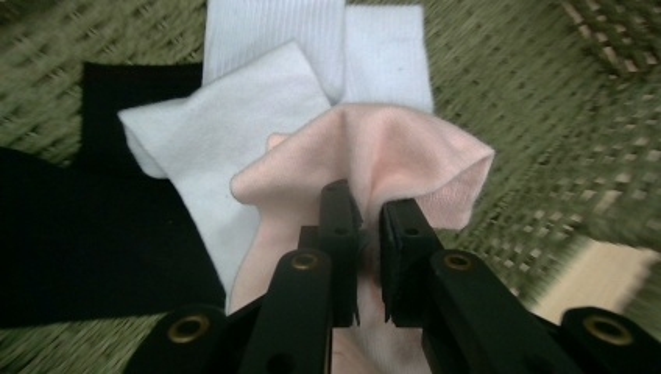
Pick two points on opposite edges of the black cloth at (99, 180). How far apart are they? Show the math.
True size ≈ 11.9 cm
Edge pixels: (88, 66), (113, 317)
Size in pixels = √((113 − 88)² + (317 − 66)²) = 252 px
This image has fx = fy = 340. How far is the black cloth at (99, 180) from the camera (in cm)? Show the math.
Distance from the camera = focal length × true size ÷ size in pixels = 340 × 11.9 ÷ 252 = 16.1 cm
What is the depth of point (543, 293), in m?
0.138
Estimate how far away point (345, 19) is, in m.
0.181
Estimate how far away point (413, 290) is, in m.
0.079
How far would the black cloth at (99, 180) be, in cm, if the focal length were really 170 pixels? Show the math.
Distance from the camera = focal length × true size ÷ size in pixels = 170 × 11.9 ÷ 252 = 8.0 cm
